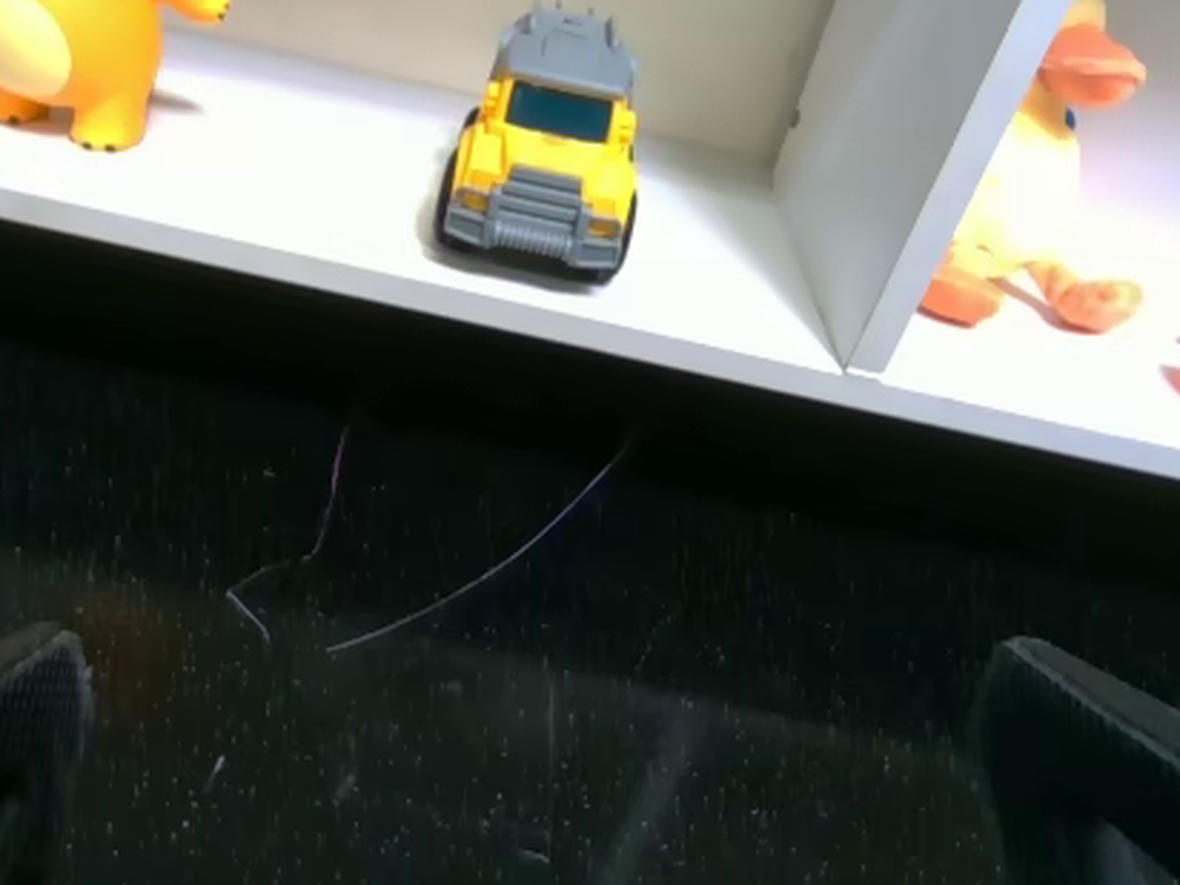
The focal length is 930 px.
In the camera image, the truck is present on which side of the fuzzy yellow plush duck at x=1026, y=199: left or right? left
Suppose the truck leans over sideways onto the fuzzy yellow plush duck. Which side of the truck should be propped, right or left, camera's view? right
